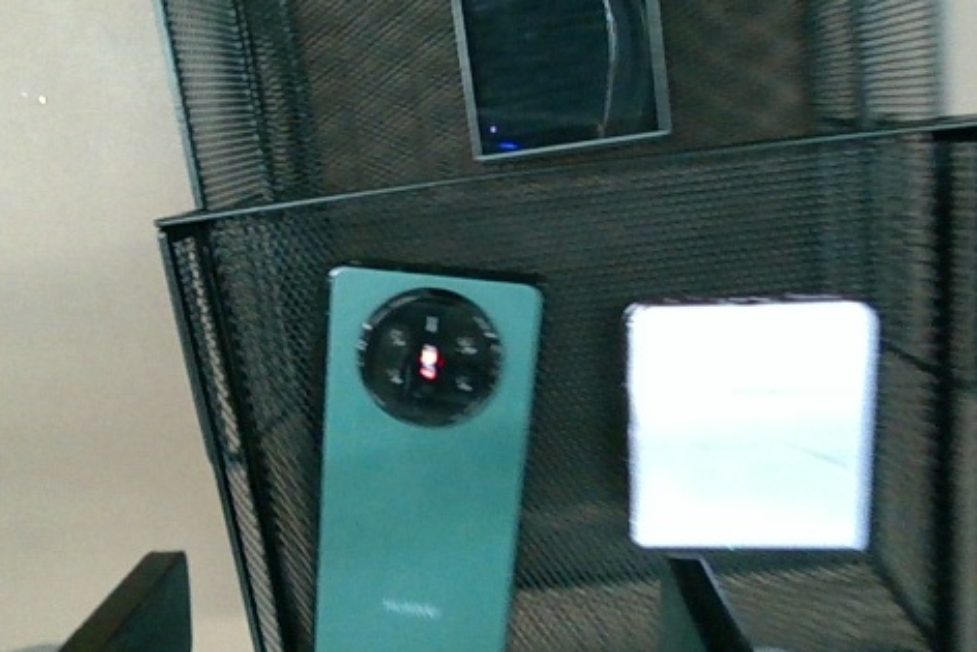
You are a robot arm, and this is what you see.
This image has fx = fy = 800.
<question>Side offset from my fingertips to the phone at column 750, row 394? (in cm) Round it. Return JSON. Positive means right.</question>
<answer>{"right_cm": 10}</answer>
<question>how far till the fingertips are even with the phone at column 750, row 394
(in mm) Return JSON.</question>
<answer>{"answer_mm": 90}</answer>
